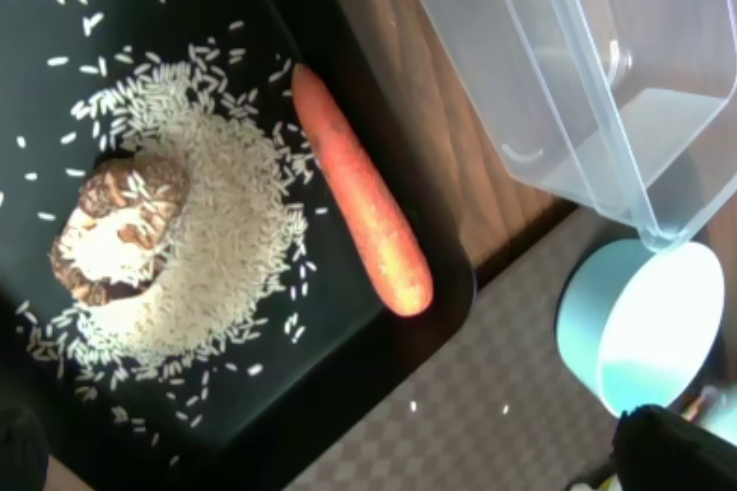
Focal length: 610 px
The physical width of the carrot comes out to 2cm.
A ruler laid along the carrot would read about 13cm.
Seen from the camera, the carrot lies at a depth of 29cm.
